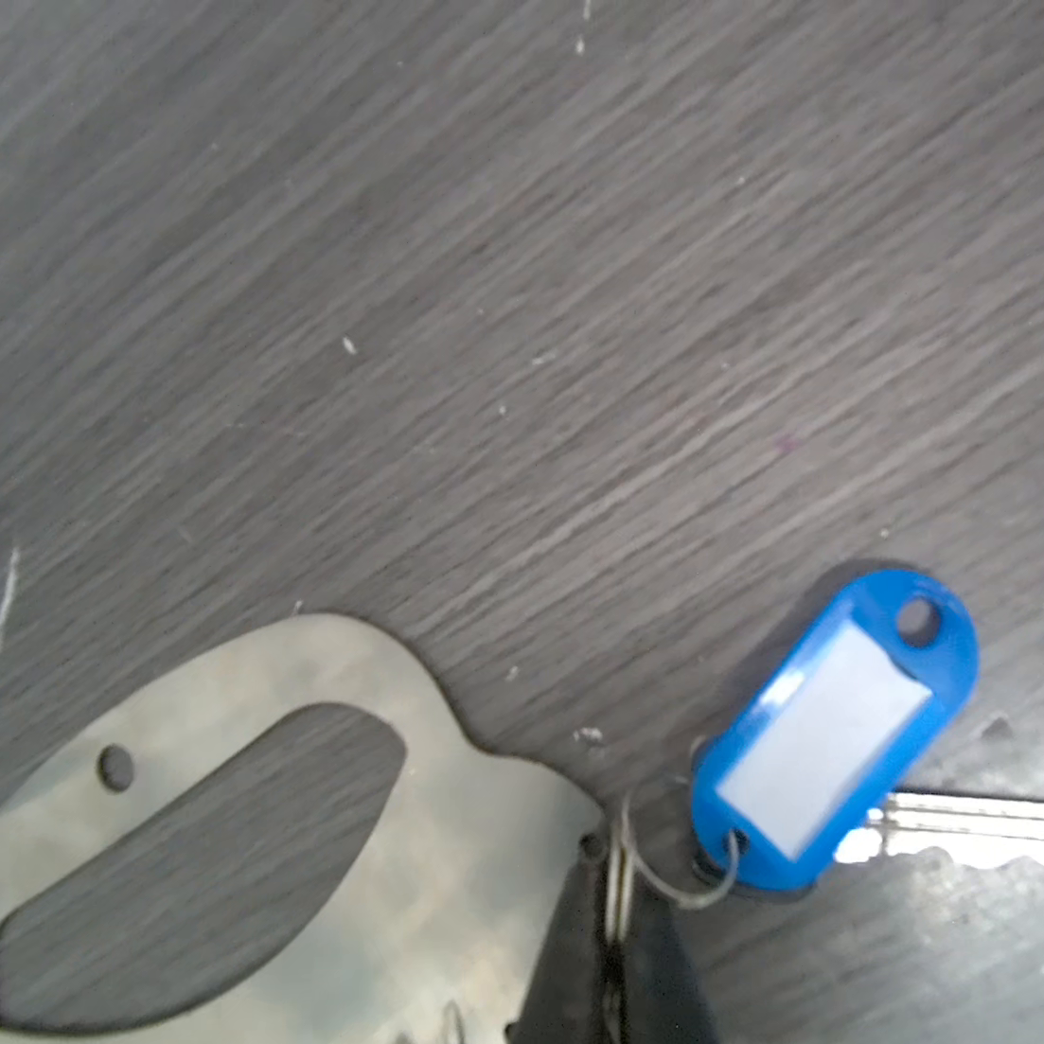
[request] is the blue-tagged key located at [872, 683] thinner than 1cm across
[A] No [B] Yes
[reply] A
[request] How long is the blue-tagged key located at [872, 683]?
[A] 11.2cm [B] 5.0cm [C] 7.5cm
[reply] B
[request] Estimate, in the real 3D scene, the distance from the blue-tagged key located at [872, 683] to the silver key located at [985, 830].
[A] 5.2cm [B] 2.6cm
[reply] B
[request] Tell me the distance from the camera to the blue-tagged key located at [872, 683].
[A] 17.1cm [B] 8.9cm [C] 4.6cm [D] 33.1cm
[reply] B
